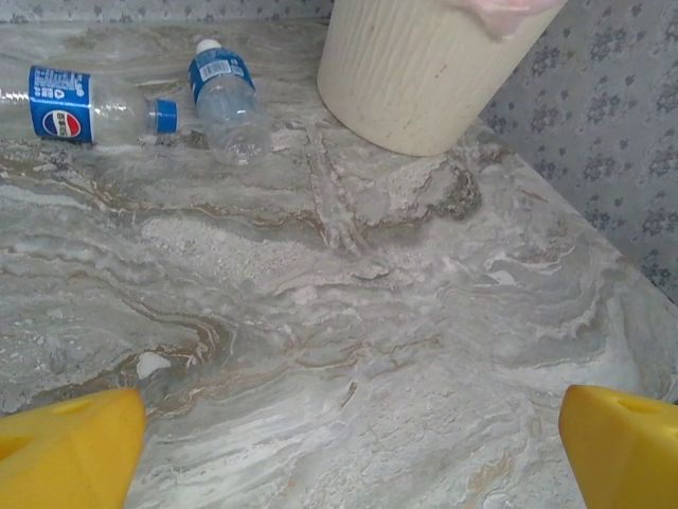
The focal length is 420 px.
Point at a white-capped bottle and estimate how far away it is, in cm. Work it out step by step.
Pixel: (231, 113)
Edge pixels: (197, 111), (256, 91)
Size in the image = sqrt((256 - 197)^2 + (111 - 91)^2) = 62 px
Real size: about 6.2 cm
Distance from the camera = focal length * real size / size in the image = 420 * 6.2 / 62 = 42.0 cm
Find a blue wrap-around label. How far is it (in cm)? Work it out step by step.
Pixel: (59, 94)
Edge pixels: (60, 70), (60, 139)
Size in the image = 139 - 70 = 69 px
Real size: about 5.6 cm
Distance from the camera = focal length * real size / size in the image = 420 * 5.6 / 69 = 34.1 cm
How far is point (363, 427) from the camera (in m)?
0.32
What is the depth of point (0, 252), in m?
0.30
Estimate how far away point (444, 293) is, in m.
0.42
